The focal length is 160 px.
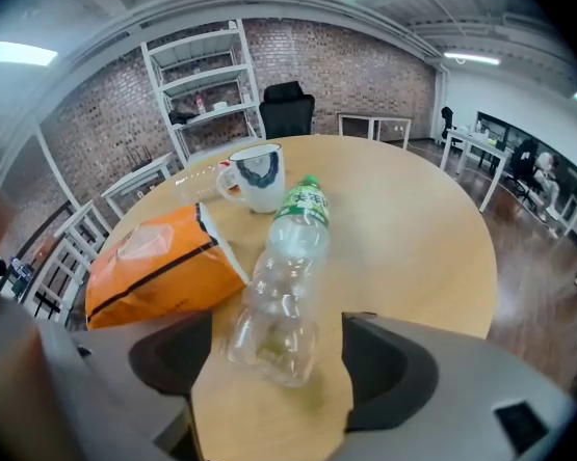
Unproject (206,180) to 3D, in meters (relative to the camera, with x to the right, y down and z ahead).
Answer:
(-0.179, -0.113, 0.308)

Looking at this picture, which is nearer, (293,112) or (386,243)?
(386,243)

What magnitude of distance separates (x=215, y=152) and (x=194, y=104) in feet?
2.843

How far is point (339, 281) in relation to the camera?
14.8cm

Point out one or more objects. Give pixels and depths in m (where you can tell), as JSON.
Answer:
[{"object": "green cap", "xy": [309, 181]}, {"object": "orange tissue box", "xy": [150, 264], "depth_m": 0.088}, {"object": "white mug", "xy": [258, 178], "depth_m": 0.195}]

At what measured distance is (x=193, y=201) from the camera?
0.320m

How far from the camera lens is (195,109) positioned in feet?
5.250

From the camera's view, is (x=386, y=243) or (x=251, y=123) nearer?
(x=386, y=243)

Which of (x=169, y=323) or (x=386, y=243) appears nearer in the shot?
(x=169, y=323)

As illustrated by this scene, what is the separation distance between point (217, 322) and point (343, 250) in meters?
0.154

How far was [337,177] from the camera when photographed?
0.323 metres

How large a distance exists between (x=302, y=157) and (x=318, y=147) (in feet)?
0.379

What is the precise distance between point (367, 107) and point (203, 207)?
380.9 cm

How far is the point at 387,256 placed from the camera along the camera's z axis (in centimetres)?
16.1

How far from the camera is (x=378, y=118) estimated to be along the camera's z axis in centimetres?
188.8

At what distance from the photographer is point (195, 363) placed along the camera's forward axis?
0.055 m

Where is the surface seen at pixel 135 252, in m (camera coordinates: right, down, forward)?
(-0.119, 0.017, 0.089)

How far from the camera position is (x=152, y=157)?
1.689 m
